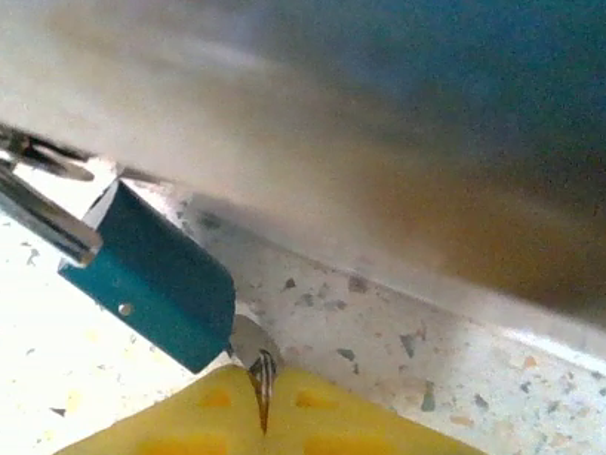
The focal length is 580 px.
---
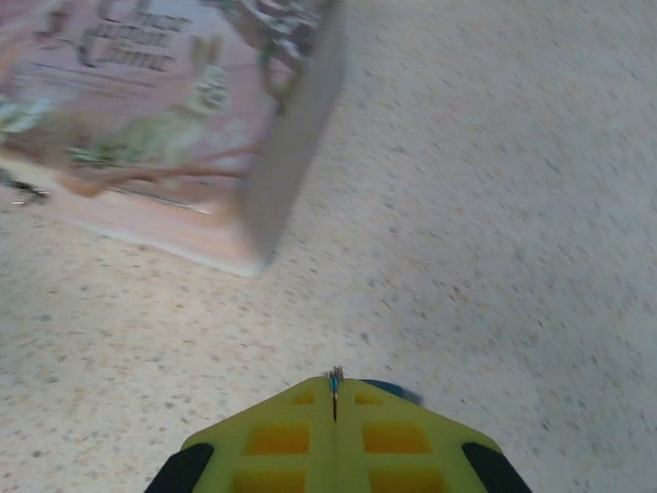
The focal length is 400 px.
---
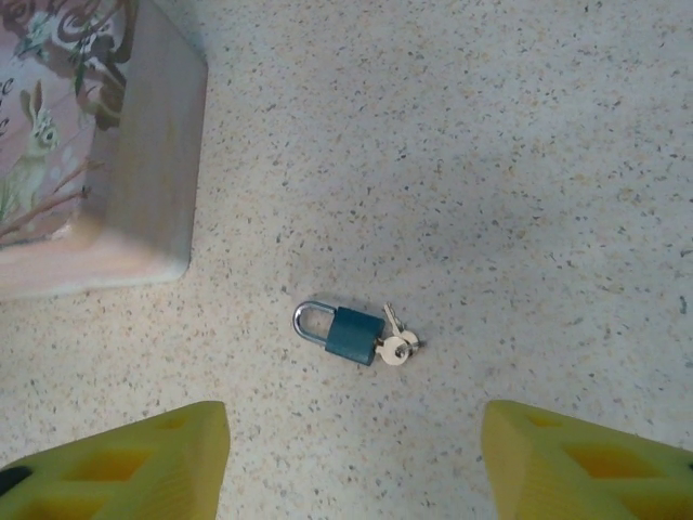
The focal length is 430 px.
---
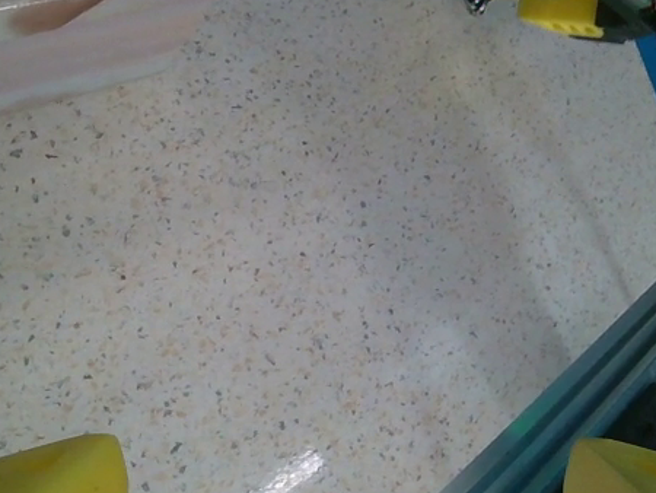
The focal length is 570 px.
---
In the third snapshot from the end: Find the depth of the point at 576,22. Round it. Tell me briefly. Somewhere near 31 cm.
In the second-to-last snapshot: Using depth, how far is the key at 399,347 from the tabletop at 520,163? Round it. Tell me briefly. Best guess: 12 cm.
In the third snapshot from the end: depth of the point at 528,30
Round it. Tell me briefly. Depth: 31 cm.
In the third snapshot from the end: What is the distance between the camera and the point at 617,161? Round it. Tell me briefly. The depth is 26 cm.
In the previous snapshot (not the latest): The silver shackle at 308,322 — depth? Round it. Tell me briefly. It's roughly 23 cm from the lens.
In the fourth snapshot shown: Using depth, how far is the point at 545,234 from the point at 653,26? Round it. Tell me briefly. Somewhere around 14 cm.
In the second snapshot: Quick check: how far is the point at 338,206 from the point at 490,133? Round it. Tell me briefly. About 12 cm.
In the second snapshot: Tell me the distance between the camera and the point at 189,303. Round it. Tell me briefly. Approximately 24 cm.
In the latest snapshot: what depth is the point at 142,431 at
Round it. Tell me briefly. Around 22 cm.
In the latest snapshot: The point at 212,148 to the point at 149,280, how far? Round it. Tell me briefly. 7 cm
